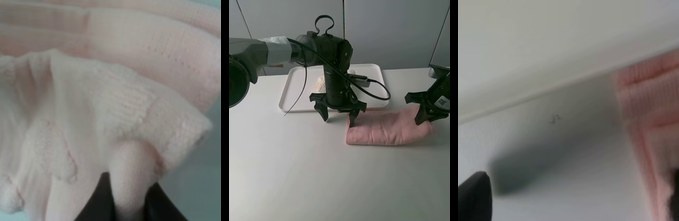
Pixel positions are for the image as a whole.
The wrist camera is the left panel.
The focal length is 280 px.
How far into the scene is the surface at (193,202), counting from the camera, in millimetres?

approximately 173 mm

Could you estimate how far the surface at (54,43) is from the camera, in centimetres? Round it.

approximately 17 cm

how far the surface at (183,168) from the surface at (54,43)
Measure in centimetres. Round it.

approximately 11 cm

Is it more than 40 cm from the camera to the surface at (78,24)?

no

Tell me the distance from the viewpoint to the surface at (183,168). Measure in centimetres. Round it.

approximately 17 cm

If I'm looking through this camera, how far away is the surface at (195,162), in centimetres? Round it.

approximately 17 cm

